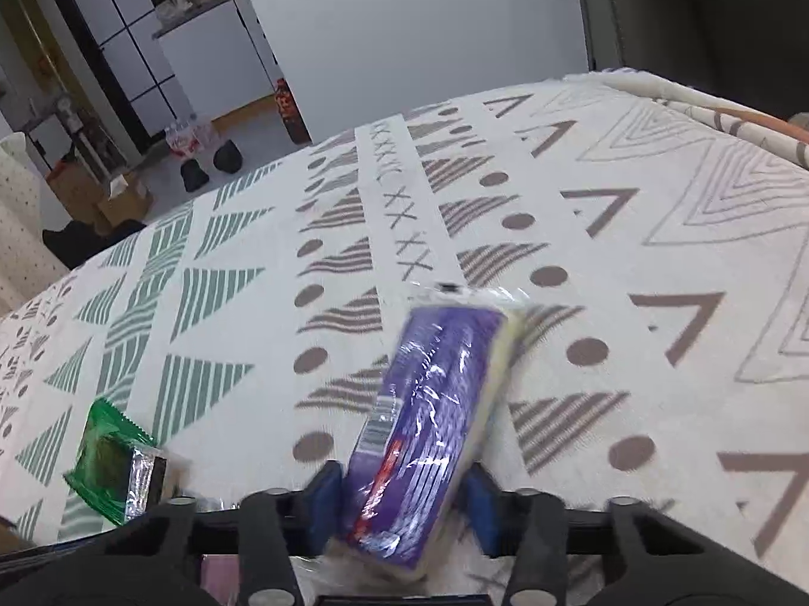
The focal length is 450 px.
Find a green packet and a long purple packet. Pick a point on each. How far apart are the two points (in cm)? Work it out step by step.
Green packet: at (105, 456), depth ≈ 18.1 cm
Long purple packet: at (433, 402), depth ≈ 14.0 cm
Offset in the image plane ≈ 16.1 cm
Depth offset = 18.1 - 14.0 = 4.1 cm
Straight-line distance = sqrt(offset in the image plane^2 + depth offset^2) = sqrt(16.1^2 + 4.1^2) = 16.6 cm
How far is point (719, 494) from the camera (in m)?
0.119
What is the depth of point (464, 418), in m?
0.136
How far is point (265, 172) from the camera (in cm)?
38.8
